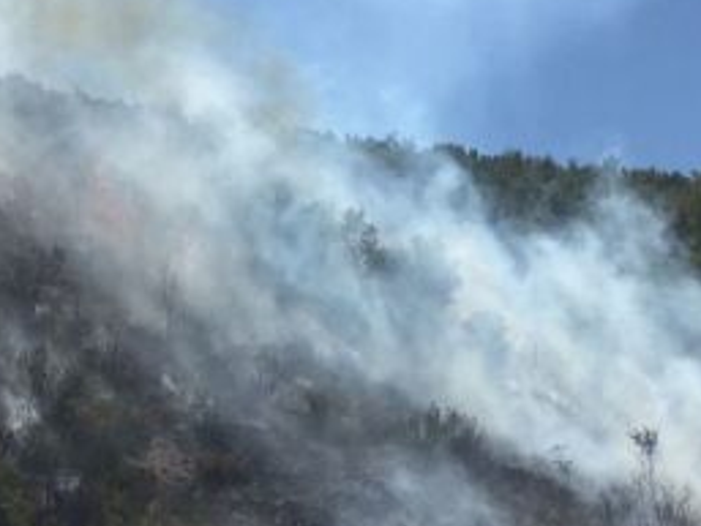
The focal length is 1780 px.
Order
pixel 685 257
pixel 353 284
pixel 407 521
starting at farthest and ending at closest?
pixel 685 257, pixel 353 284, pixel 407 521

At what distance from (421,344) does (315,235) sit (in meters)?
6.03

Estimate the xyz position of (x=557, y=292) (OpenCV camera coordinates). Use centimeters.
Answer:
(714, 104, 6166)

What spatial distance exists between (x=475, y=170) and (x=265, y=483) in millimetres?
33331

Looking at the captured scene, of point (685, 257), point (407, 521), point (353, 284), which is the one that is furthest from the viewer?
point (685, 257)

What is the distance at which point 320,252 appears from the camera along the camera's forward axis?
58.0 m

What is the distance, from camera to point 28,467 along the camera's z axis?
4093cm

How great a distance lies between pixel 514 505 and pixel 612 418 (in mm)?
9097

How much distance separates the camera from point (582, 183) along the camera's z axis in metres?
75.0

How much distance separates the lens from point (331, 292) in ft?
186

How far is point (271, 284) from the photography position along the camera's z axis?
56166mm

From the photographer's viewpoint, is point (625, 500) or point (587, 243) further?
point (587, 243)

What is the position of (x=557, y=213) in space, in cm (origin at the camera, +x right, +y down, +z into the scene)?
(800, -189, 6910)

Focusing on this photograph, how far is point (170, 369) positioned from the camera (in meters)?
49.6

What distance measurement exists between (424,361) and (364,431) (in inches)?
258

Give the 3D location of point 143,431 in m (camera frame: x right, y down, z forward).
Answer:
(-5.23, 4.27, 44.75)

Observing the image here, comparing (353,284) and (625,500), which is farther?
(353,284)

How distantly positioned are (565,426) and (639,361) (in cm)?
656

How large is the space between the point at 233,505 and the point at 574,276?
78.6 ft

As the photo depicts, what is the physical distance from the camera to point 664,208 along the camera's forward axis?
247 ft

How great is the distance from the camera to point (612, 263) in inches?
2578

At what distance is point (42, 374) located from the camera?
45.1 m

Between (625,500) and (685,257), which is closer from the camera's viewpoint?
(625,500)
